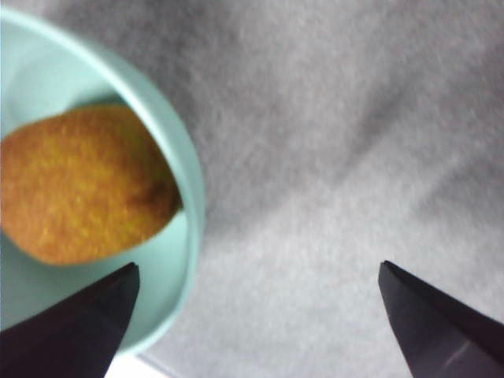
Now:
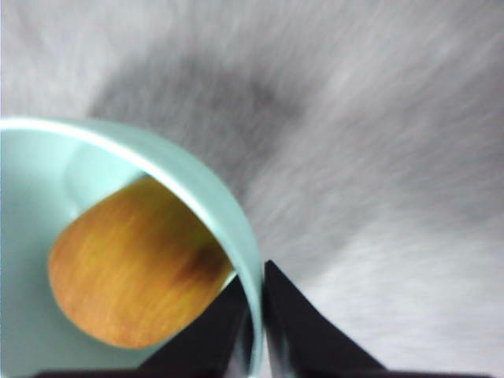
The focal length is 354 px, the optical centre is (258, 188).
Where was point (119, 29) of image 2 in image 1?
out of view
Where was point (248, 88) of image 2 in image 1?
[218, 27]
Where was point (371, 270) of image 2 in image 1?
[334, 215]
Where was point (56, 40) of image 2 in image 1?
out of view
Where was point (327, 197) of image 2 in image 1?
[294, 141]
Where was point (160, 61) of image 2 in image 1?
out of view
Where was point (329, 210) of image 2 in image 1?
[295, 154]
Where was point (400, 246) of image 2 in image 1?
[361, 191]
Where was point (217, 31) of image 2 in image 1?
out of view
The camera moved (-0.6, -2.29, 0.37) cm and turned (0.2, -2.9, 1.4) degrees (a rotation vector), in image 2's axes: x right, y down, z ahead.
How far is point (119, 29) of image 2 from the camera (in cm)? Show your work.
Same point in image 1: out of view, so can't triangulate
Depth by eye ~ 13.0 cm
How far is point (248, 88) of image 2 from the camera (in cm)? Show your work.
Same point in image 1: (218, 27)
Lens distortion: small
Corrected for the turn = (218, 27) rotated by (-0.2, 2.9, -1.4) degrees = (232, 30)
Disparity in y = 30 - 88 = -58 px
Pixels from centre = 30 - 188 = -158 px
Depth = (focal length * move down - pixels from centre * move ahead) / disparity = (354 * (-2.29) - (-158) * 0.37) / (-58) = (-810.66 - (-58.46)) / (-58) = -752.2 / (-58) = 13.0 cm
